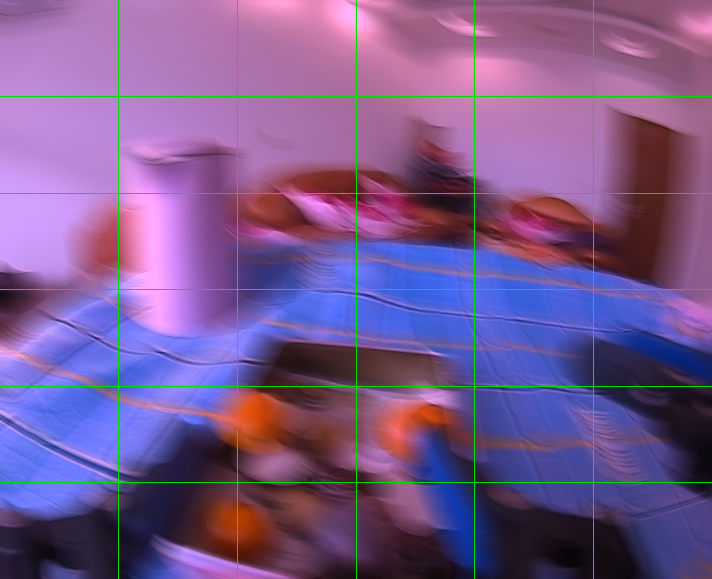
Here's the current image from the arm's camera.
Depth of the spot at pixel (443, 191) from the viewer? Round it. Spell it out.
three hundred eighty-eight centimetres

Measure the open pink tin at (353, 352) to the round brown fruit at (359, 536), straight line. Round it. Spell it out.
seventeen centimetres

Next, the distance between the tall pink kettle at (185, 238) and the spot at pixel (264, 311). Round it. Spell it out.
thirteen centimetres

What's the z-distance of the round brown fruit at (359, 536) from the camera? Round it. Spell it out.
thirteen centimetres

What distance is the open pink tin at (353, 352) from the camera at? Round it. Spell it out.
twenty-nine centimetres

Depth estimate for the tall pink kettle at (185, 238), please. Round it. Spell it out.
thirty-four centimetres

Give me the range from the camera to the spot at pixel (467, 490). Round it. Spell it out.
seven centimetres

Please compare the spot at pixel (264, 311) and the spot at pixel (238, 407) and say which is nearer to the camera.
the spot at pixel (238, 407)

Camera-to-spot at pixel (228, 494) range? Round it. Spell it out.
eighteen centimetres

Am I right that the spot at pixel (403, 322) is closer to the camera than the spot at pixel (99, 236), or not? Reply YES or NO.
YES

